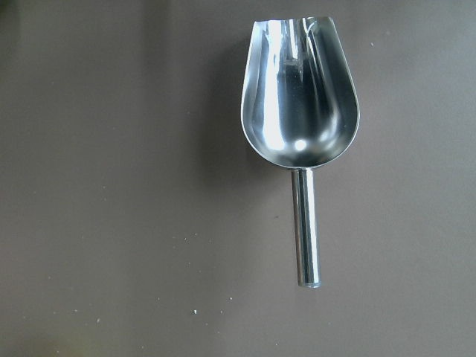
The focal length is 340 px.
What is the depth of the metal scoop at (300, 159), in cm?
29.7
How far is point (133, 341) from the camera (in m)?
0.338
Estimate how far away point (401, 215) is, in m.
0.318
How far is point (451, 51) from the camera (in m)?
0.313
